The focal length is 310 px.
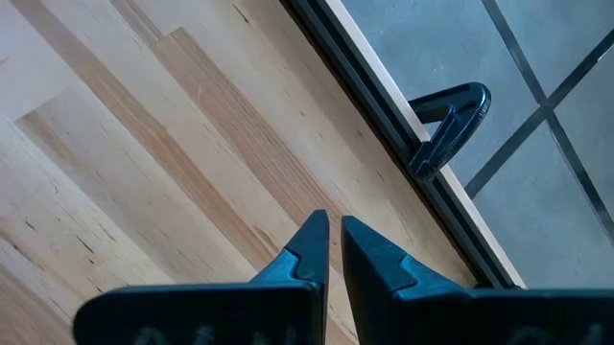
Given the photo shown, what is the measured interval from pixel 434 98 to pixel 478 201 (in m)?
1.32

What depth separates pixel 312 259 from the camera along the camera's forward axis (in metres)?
0.07

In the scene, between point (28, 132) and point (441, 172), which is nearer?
point (28, 132)

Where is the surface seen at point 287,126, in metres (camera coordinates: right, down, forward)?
(-0.018, -0.036, 0.235)

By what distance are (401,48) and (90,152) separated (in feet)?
4.23

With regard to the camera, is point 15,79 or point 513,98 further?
point 513,98

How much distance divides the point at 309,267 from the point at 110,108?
19.1 cm

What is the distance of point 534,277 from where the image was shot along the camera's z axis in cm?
156.8

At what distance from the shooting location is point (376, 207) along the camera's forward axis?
0.26 m

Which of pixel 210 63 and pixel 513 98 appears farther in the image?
pixel 513 98

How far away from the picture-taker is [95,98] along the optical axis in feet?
0.63

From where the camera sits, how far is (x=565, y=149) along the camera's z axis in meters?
1.63

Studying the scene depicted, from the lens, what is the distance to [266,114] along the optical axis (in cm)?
22.9

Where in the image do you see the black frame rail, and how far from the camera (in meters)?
(403, 144), 0.253 meters

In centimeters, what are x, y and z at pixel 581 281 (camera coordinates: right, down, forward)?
(148.0, 59.1, 169.6)

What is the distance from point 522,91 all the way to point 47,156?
5.975ft

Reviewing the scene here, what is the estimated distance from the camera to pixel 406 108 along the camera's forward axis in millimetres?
257

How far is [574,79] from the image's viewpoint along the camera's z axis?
1.64m
